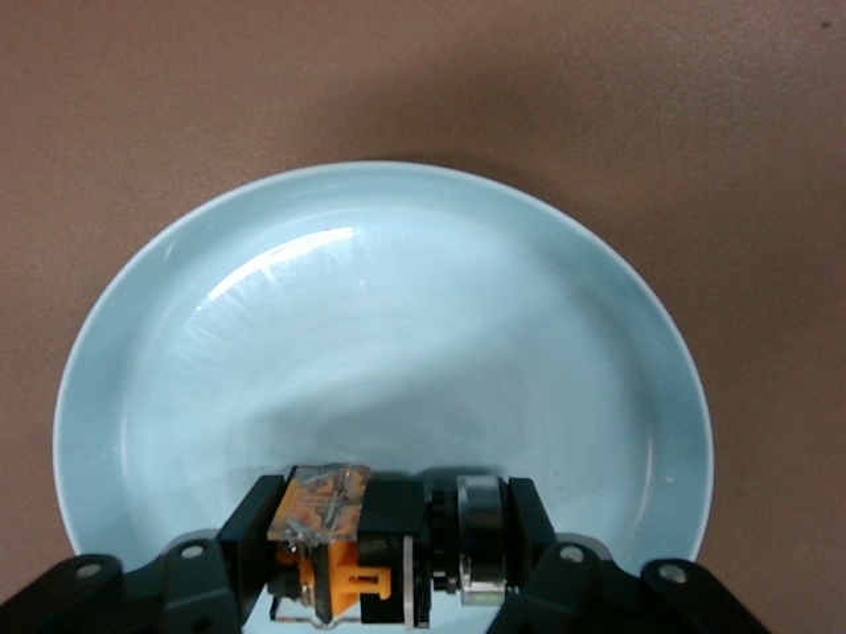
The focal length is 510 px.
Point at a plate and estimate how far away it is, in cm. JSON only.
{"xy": [410, 317], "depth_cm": 14.4}
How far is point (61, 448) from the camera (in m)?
0.139
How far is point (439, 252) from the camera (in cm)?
13.7
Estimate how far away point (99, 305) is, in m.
0.129
